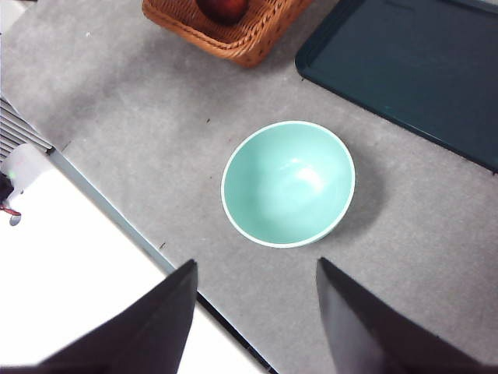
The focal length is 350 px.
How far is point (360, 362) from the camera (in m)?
0.084
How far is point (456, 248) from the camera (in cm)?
29.8
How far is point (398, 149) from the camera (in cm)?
34.6
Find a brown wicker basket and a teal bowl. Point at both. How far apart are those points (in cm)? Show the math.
Brown wicker basket: pixel (246, 42), depth ≈ 37.5 cm
Teal bowl: pixel (288, 181), depth ≈ 36.4 cm
Difference across the image ≈ 15.4 cm
Depth difference = 37.5 - 36.4 = 1.1 cm
Total distance = sqrt(difference across the image^2 + depth difference^2) = sqrt(15.4^2 + 1.1^2) = 15.4 cm
